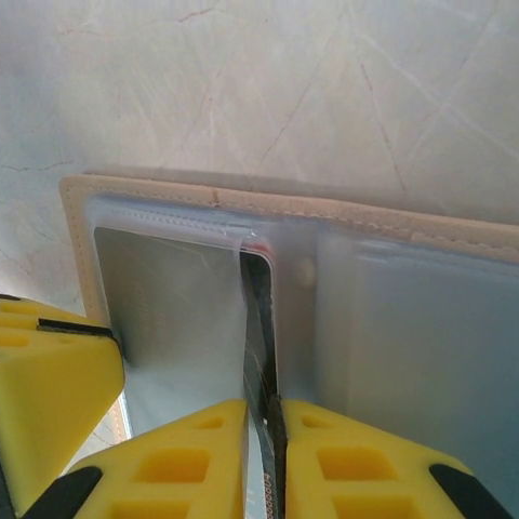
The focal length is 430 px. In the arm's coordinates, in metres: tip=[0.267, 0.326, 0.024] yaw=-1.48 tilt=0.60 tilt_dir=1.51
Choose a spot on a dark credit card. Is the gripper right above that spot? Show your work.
Dark credit card: pixel (257, 324)
Spot straight below the gripper: (270, 412)
Error right in the image ≈ -0.005 m
Error up in the image ≈ 0.021 m
Image right, in the arm's axes = (cos(yaw), sin(yaw)) = (cos(-1.48), sin(-1.48)) = (0.091, -0.996)
Image up, in the arm's axes = (-sin(yaw), cos(yaw)) = (0.996, 0.091)
Move = error right * image right + error up * image up = -0.005 * (0.091, -0.996) + 0.021 * (0.996, 0.091) = (0.020, 0.007) m
Target = tip + move = (0.267, 0.326) + (0.020, 0.007) = (0.287, 0.333) m
Distance to move = sqrt(0.020^2 + 0.007^2) = 0.021 m
Lined up (within 0.02 m)? 0.021 >= 0.02, so no
